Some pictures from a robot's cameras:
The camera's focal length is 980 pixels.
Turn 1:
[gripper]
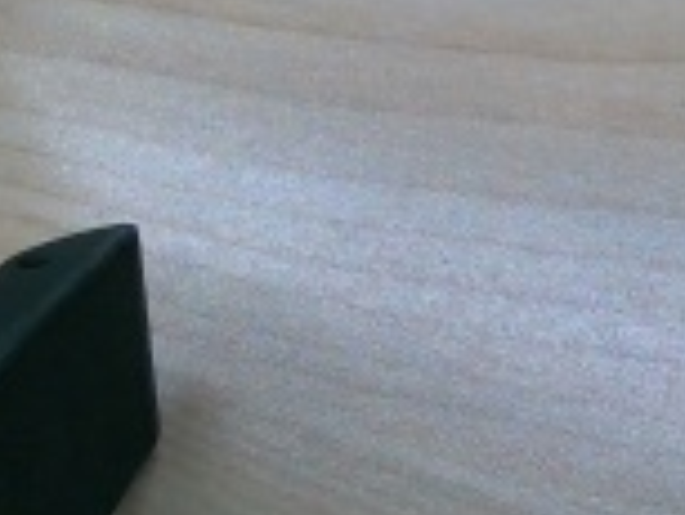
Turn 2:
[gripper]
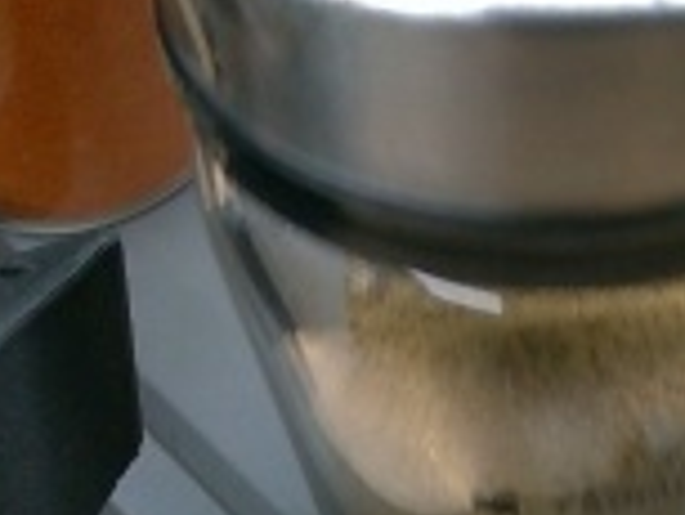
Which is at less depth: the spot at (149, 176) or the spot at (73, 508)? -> That's the spot at (73, 508).
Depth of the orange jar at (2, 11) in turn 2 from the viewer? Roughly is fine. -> Estimated at 18 cm.
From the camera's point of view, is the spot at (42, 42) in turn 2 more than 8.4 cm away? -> yep
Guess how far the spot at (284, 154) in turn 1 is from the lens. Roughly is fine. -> Somewhere near 16 cm.
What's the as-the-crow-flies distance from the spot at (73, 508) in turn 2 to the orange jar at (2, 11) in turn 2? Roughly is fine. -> Looks like 12 cm.
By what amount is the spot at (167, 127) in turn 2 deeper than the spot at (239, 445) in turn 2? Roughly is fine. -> by 3 cm
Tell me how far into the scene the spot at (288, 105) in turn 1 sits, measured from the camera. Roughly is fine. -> Maybe 16 cm.
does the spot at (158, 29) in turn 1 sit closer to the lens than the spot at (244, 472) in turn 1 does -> nope
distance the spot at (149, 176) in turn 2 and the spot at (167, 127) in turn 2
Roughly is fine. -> Best guess: 1 cm.
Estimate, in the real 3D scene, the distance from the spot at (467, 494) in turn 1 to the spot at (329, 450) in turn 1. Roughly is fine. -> I get 2 cm.
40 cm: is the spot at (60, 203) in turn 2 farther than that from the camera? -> nope
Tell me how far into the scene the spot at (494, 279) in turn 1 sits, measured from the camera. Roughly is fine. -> Close to 14 cm.
